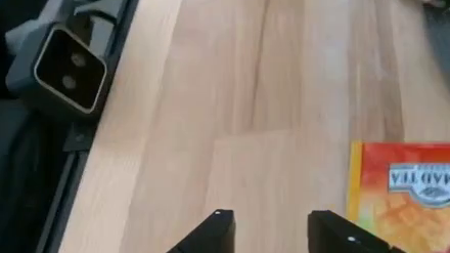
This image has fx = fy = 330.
[INFO] the orange mango sachet @ (x=442, y=210) offset left or right (inches; use signs: + is right): +2.7
[INFO] the orange mango sachet @ (x=442, y=210) depth value (inches): 5.0
